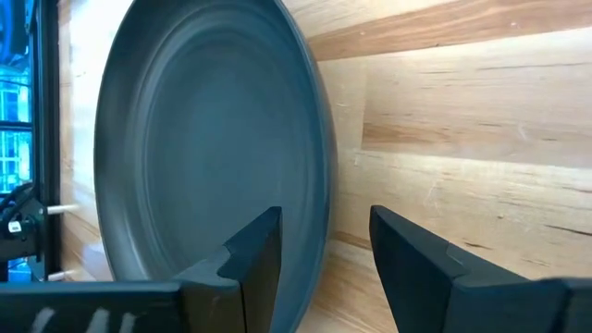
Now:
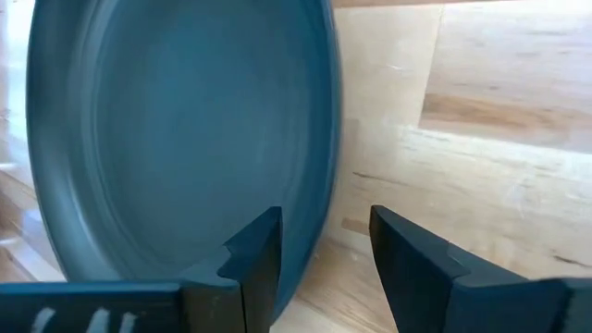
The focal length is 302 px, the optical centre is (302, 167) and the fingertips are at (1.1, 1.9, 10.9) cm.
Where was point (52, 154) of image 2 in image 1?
[112, 198]
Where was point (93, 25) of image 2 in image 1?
[144, 91]
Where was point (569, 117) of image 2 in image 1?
[459, 132]
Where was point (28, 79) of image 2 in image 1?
[95, 137]
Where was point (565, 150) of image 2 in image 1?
[460, 158]
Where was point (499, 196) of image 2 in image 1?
[422, 198]
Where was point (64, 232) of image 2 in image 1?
[121, 262]
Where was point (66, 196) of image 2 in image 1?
[123, 232]
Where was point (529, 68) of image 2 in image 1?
[428, 99]
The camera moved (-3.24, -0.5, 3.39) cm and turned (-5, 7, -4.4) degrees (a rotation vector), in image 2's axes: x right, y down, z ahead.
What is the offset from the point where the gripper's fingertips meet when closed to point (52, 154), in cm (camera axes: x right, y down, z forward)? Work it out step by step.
Same point in image 1: (112, 198)
Lens distortion: small
Corrected for the turn = (112, 198) rotated by (5, -7, 4.4) degrees = (56, 156)
Parallax in x = 56 - 52 = 4 px, too small to triangulate
Depth by eye ≈ 23.1 cm
Right of the camera ≈ -19.4 cm
Down from the camera ≈ -1.0 cm
From the fingertips = (right, down, depth) - fingertips = (-19.4, -1.0, 23.1) - (1.1, 1.9, 10.9) = (-20.5, -2.9, 12.2) cm
Would the fingertips close on that exact spot? no
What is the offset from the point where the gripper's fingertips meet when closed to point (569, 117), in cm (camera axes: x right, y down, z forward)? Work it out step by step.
Same point in image 1: (459, 132)
Lens distortion: small
Corrected for the turn = (459, 132) rotated by (5, -7, 4.4) degrees = (419, 118)
Parallax in x = 419 - 569 = -150 px
Pixels from centre = 419 - 302 = 117 px
Depth = (focal length × move right - pixels from centre × move ahead) / parallax = (302 × (-3.24) - 117 × 3.39) / (-150) = (-978.48 - 396.63) / (-150) = -1375.11 / (-150) = 9.2 cm
Right of the camera = (x - centre x) × depth / focal length = (569 - 302) × 9.2 / 302 = 8.1 cm
Down from the camera = (y - centre y) × depth / focal length = (117 - 167) × 9.2 / 302 = -1.5 cm
From the fingertips = (right, down, depth) - fingertips = (8.1, -1.5, 9.2) - (1.1, 1.9, 10.9) = (7.0, -3.4, -1.7) cm
Would the fingertips close on that exact spot? no
